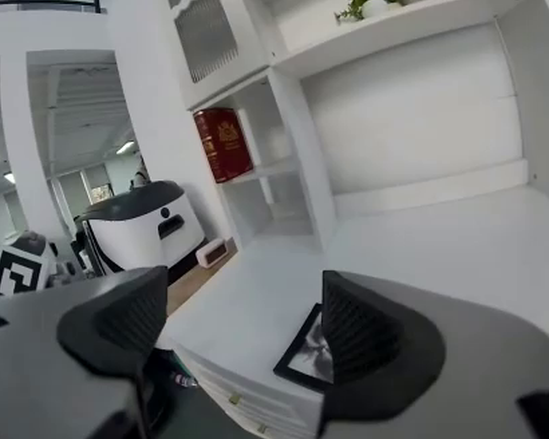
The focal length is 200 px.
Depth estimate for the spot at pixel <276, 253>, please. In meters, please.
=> 0.62 meters
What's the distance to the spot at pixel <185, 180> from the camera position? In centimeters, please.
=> 119 centimeters
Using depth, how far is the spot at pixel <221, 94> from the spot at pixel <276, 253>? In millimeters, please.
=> 488 millimeters
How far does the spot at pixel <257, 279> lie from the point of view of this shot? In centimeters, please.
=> 53 centimeters
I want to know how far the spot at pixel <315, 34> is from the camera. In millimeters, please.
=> 479 millimeters
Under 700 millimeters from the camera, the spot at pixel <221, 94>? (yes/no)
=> yes
